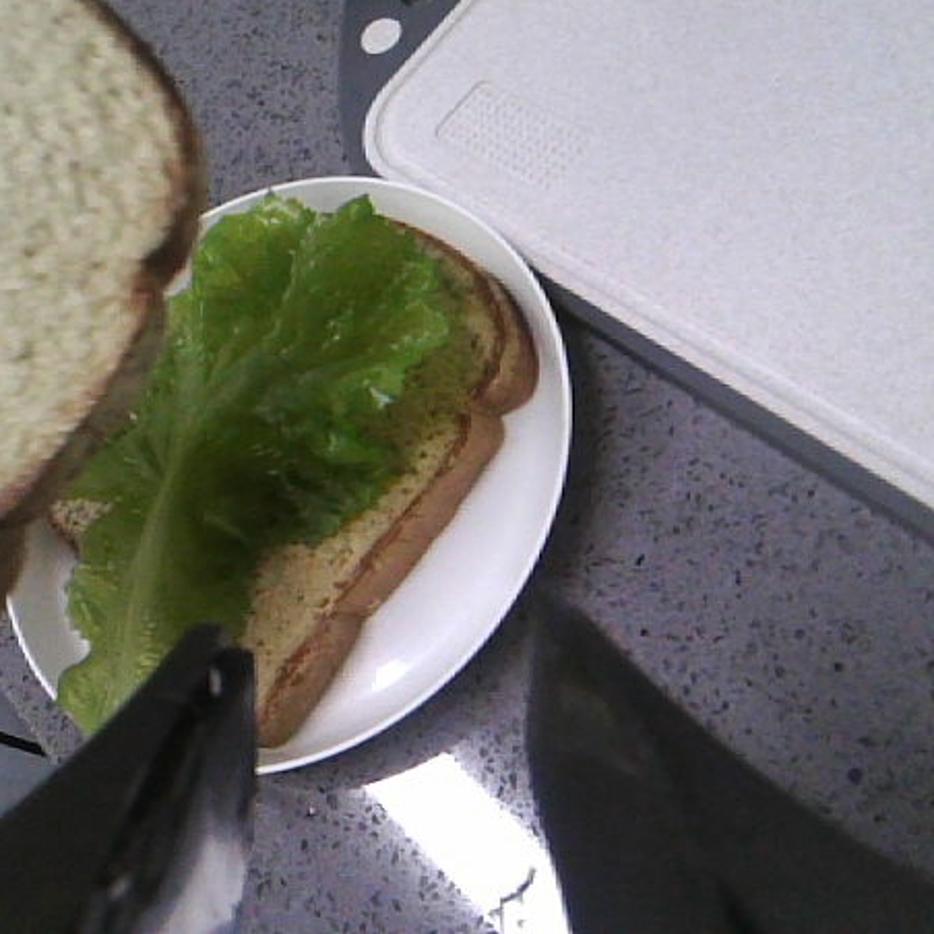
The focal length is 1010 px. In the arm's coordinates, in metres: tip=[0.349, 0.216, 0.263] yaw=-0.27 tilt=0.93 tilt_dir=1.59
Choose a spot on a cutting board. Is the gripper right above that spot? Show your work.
Cutting board: pixel (751, 149)
Going straight down, the gripper lands at: (623, 846)
Error right in the image ≈ 0.063 m
Error up in the image ≈ 0.178 m
Image right, in the arm's axes = (cos(yaw), sin(yaw)) = (cos(-0.27), sin(-0.27)) = (0.964, -0.267)
Image up, in the arm's axes = (-sin(yaw), cos(yaw)) = (0.267, 0.964)
Move = error right × image right + error up × image up = 0.063 × (0.964, -0.267) + 0.178 × (0.267, 0.964) = (0.108, 0.155) m
Goal = tip + move = (0.349, 0.216) + (0.108, 0.155) = (0.457, 0.371) m
Distance to move = √(0.108² + 0.155²) = 0.189 m
Lined up (within 0.02 m)? 0.189 ≥ 0.02, so no
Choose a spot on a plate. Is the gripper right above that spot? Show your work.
Plate: pixel (457, 594)
Going straight down, the gripper lands at: (623, 846)
Error right in the image ≈ -0.032 m
Error up in the image ≈ 0.060 m
Image right, in the arm's axes = (cos(yaw), sin(yaw)) = (cos(-0.27), sin(-0.27)) = (0.964, -0.267)
Image up, in the arm's axes = (-sin(yaw), cos(yaw)) = (0.267, 0.964)
Move = error right × image right + error up × image up = -0.032 × (0.964, -0.267) + 0.060 × (0.267, 0.964) = (-0.015, 0.066) m
Goal = tip + move = (0.349, 0.216) + (-0.015, 0.066) = (0.334, 0.282) m
Distance to move = √((-0.015)² + 0.066²) = 0.068 m
Lined up (within 0.02 m)? 0.068 ≥ 0.02, so no
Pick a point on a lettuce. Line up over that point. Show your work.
Lettuce: pixel (255, 447)
Going straight down, the gripper lands at: (623, 846)
Error right in the image ≈ -0.078 m
Error up in the image ≈ 0.099 m
Image right, in the arm's axes = (cos(yaw), sin(yaw)) = (cos(-0.27), sin(-0.27)) = (0.964, -0.267)
Image up, in the arm's axes = (-sin(yaw), cos(yaw)) = (0.267, 0.964)
Move = error right × image right + error up × image up = -0.078 × (0.964, -0.267) + 0.099 × (0.267, 0.964) = (-0.049, 0.116) m
Goal = tip + move = (0.349, 0.216) + (-0.049, 0.116) = (0.300, 0.332) m
Distance to move = √((-0.049)² + 0.116²) = 0.126 m
Lined up to begin with (within 0.02 m)? 0.126 ≥ 0.02, so no
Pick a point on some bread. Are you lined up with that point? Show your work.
Bread: pixel (315, 592)
Going straight down, the gripper lands at: (623, 846)
Error right in the image ≈ -0.067 m
Error up in the image ≈ 0.061 m
Image right, in the arm's axes = (cos(yaw), sin(yaw)) = (cos(-0.27), sin(-0.27)) = (0.964, -0.267)
Image up, in the arm's axes = (-sin(yaw), cos(yaw)) = (0.267, 0.964)
Move = error right × image right + error up × image up = -0.067 × (0.964, -0.267) + 0.061 × (0.267, 0.964) = (-0.048, 0.077) m
Goal = tip + move = (0.349, 0.216) + (-0.048, 0.077) = (0.301, 0.293) m
Distance to move = √((-0.048)² + 0.077²) = 0.091 m
Lined up (within 0.02 m)? 0.091 ≥ 0.02, so no
